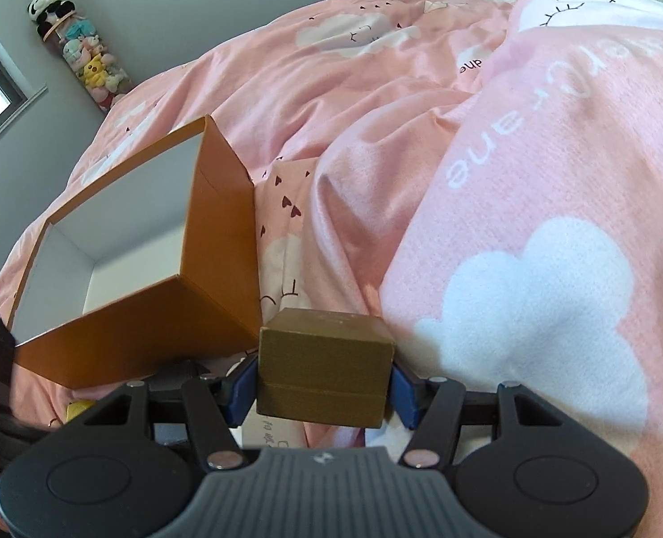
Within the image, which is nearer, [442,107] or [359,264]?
[359,264]

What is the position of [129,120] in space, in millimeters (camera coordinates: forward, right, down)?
(748, -563, -426)

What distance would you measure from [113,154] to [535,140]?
0.703 metres

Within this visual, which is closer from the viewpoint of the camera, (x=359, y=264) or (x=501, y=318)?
(x=501, y=318)

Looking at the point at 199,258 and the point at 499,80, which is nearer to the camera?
the point at 499,80

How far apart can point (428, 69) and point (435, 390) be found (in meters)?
0.500

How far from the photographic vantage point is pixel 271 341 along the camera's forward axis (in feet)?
0.389

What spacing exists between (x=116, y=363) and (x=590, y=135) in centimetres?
36.9

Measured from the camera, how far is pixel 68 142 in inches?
55.09

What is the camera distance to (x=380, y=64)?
452mm

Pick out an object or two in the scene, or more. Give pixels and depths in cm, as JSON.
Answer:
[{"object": "small gold box", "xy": [326, 362], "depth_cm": 11.7}, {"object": "pink bedspread", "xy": [486, 184], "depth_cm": 12.8}, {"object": "open orange storage box", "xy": [152, 268], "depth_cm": 38.0}]

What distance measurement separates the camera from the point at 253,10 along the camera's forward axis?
1466mm

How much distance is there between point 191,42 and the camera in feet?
5.152

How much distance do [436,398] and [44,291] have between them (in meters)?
0.472

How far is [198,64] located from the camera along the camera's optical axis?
0.491 meters

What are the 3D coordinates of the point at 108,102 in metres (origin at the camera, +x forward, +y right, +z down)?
(1.603, -1.423, -1.093)

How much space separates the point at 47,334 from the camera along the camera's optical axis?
0.205 metres

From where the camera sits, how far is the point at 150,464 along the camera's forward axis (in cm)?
4.8
